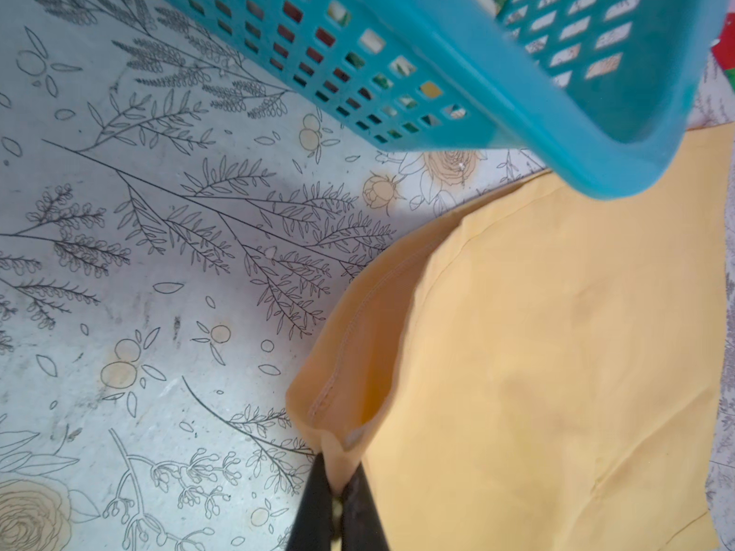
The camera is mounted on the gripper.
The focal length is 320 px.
Please report the distance between the lens and the surface at <268, 92>. 14.5 cm
Please report the distance between the lens and the surface at <45, 348>. 10.9 cm
Please report the distance between the lens and the surface at <305, 252>. 15.5 cm
Please report the distance between the lens and the surface at <449, 155>. 19.4 cm
